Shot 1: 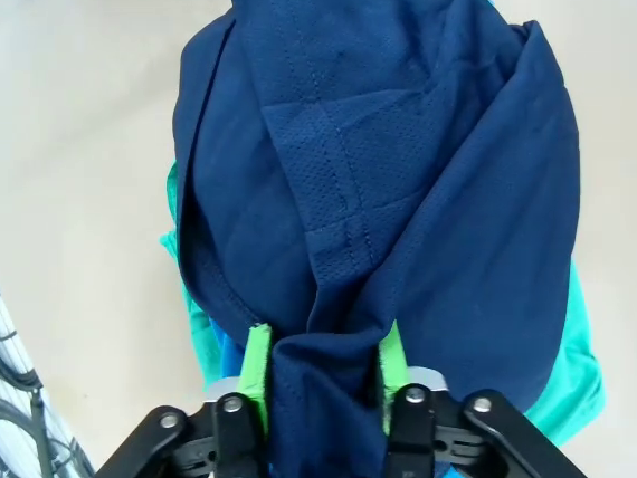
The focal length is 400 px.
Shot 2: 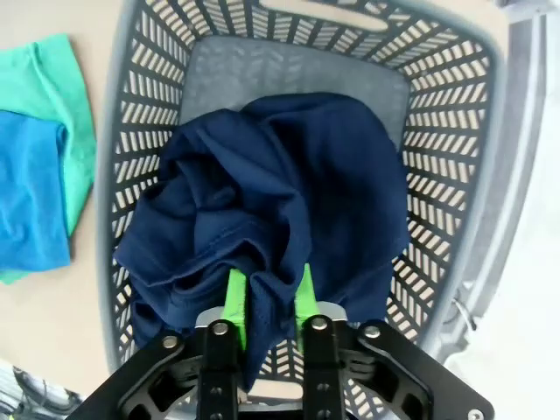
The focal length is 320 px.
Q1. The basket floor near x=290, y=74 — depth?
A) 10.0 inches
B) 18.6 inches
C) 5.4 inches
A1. A) 10.0 inches

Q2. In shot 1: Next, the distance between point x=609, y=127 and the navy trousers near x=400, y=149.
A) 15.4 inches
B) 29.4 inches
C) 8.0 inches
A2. C) 8.0 inches

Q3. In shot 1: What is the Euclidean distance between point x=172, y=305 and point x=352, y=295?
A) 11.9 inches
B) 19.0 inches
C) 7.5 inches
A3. C) 7.5 inches

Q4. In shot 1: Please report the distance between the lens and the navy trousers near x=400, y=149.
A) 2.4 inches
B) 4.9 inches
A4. B) 4.9 inches

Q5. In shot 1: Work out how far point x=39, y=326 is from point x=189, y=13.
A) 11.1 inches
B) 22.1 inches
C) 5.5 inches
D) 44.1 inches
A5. A) 11.1 inches

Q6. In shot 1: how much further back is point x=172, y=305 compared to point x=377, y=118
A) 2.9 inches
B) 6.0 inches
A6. B) 6.0 inches

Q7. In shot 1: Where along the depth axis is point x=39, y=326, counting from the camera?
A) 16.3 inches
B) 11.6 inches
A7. B) 11.6 inches

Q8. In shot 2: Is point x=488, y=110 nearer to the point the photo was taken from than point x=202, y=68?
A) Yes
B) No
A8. A) Yes

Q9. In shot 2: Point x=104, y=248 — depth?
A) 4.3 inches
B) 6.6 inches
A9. B) 6.6 inches

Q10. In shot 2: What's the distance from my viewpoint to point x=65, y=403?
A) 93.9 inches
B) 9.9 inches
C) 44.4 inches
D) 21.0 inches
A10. D) 21.0 inches

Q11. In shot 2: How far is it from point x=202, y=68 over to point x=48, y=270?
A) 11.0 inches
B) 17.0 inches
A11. A) 11.0 inches

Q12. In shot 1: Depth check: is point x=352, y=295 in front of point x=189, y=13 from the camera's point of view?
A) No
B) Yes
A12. B) Yes

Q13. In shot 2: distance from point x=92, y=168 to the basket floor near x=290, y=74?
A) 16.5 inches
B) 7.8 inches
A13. B) 7.8 inches

